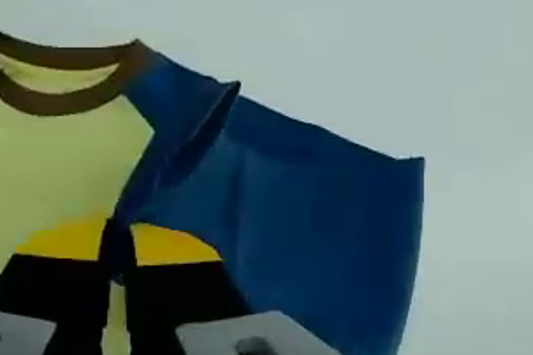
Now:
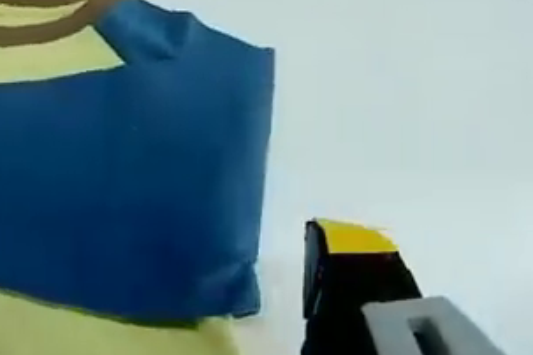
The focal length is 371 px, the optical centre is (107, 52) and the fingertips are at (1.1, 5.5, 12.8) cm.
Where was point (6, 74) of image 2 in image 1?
[49, 144]
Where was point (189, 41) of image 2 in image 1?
[219, 108]
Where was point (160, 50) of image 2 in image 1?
[191, 118]
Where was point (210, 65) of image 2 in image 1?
[240, 134]
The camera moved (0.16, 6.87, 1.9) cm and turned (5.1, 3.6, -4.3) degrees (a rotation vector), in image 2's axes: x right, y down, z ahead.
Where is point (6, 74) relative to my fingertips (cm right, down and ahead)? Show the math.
Same point in image 1: (49, 144)
Lens distortion: small
With the camera's turn undone = (49, 144) rotated by (-5.1, -3.6, 4.3) degrees = (15, 176)
Disparity in y = 176 - 74 = 102 px
Pixels from centre = 176 - 52 = 124 px
Depth = (focal length × move down - pixels from centre × move ahead) / disparity = (371 × 6.87 - 124 × 1.9) / 102 = (2548.77 - 235.6) / 102 = 2313.17 / 102 = 22.7 cm
Right of the camera ≈ -6.4 cm
Down from the camera ≈ 1.4 cm
From the fingertips = (right, down, depth) - fingertips = (-6.4, 1.4, 22.7) - (1.1, 5.5, 12.8) = (-7.5, -4.1, 9.9) cm
Between the fingers? no
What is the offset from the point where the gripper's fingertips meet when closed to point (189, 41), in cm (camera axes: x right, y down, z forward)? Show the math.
Same point in image 1: (219, 108)
Lens distortion: small
With the camera's turn undone = (219, 108) rotated by (-5.1, -3.6, 4.3) degrees = (190, 149)
Disparity in y = 149 - 41 = 108 px
Pixels from centre = 149 - 52 = 97 px
Depth = (focal length × move down - pixels from centre × move ahead) / disparity = (371 × 6.87 - 97 × 1.9) / 108 = (2548.77 - 184.3) / 108 = 2364.47 / 108 = 21.9 cm
Right of the camera = (x - centre x) × depth / focal length = (189 - 107) × 21.9 / 371 = 4.8 cm
Down from the camera = (y - centre y) × depth / focal length = (41 - 52) × 21.9 / 371 = -0.6 cm
From the fingertips = (right, down, depth) - fingertips = (4.8, -0.6, 21.9) - (1.1, 5.5, 12.8) = (3.7, -6.1, 9.1) cm
Between the fingers? no
